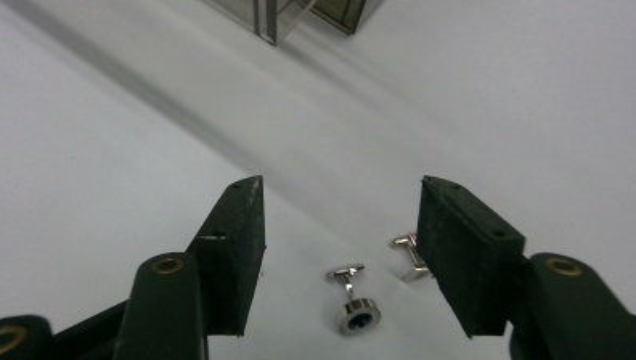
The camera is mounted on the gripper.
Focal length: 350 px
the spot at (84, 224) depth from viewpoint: 14.5 centimeters
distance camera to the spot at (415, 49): 20.6 centimeters
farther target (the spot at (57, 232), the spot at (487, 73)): the spot at (487, 73)
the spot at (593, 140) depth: 20.4 centimeters
